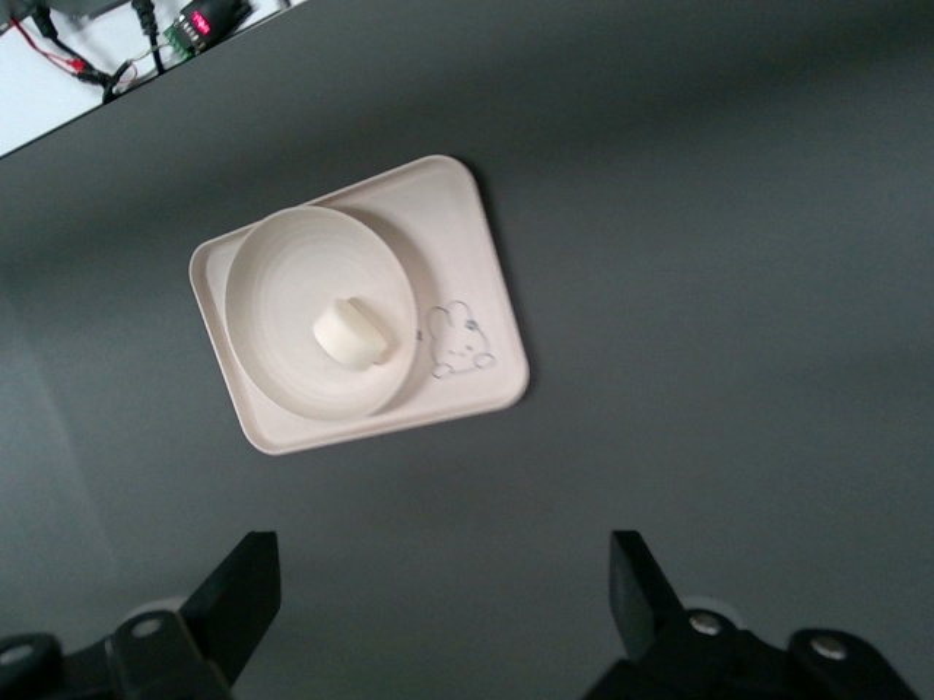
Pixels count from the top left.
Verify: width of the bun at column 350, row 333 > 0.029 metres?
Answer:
Yes.
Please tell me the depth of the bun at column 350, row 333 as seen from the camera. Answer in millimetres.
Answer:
488 millimetres.
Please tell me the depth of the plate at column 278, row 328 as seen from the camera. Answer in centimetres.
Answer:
53.8 centimetres.
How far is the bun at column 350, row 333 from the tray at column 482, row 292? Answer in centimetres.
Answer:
11.9 centimetres.
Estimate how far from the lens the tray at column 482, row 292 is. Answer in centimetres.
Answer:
47.6 centimetres.
